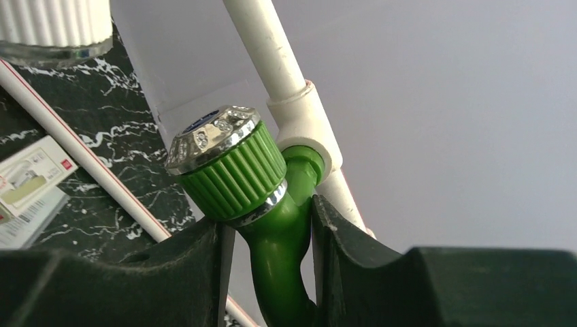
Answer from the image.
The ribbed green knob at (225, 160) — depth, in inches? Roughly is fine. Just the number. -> 4
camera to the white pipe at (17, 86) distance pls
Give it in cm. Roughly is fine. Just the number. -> 38
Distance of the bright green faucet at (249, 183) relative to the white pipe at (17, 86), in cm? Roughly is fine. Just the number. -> 46
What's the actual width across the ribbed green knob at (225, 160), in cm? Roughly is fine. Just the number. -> 3
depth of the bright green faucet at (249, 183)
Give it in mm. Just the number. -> 98
